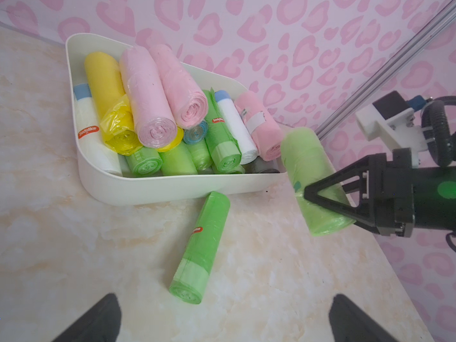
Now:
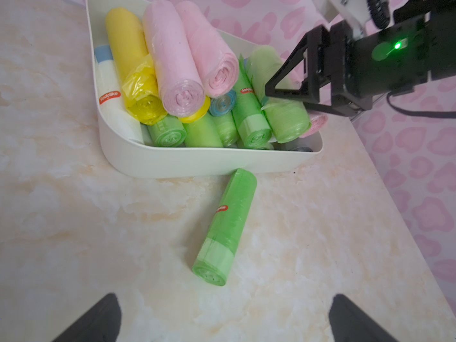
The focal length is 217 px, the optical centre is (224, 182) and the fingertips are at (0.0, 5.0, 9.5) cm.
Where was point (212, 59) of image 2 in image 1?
[183, 97]
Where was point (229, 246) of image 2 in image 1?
[204, 265]
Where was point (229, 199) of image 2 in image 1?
[204, 220]
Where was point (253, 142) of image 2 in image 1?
[225, 166]
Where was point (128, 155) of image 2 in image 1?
[106, 186]
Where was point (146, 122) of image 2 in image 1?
[123, 152]
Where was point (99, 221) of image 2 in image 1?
[78, 250]
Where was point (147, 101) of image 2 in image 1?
[124, 135]
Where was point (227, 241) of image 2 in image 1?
[202, 261]
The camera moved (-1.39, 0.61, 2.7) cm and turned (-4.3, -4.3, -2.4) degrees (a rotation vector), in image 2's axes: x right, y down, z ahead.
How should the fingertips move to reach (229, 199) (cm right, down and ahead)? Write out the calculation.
Match in image 1: (204, 220)
Lens distortion: small
Without the rotation = (204, 220) rotated by (4.3, 4.3, 2.4) degrees = (219, 203)
Shift in x = 219 - 229 = -10 px
Pixels from centre = 219 - 224 = -5 px
Depth = (focal length * move right - pixels from centre * move ahead) / shift = (217 * (-1.39) - (-5) * 2.7) / (-10) = (-301.63 - (-13.5)) / (-10) = -288.13 / (-10) = 28.8 cm
Right of the camera: about 0.6 cm
Down from the camera: about 2.1 cm
From the fingertips = (right, down, depth) - fingertips = (0.6, 2.1, 28.8) - (0.0, 5.0, 9.5) = (0.6, -2.9, 19.3) cm
Would closing now pinch that exact spot? no
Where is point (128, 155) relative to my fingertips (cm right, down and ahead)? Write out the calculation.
Match in image 1: (106, 186)
Lens distortion: small, but non-square pixels can throw off triangulation
Depth: about 22.1 cm
Right of the camera: about -9.8 cm
Down from the camera: about -2.6 cm
From the fingertips = (right, down, depth) - fingertips = (-9.8, -2.6, 22.1) - (0.0, 5.0, 9.5) = (-9.8, -7.6, 12.6) cm
Would closing now pinch that exact spot? no
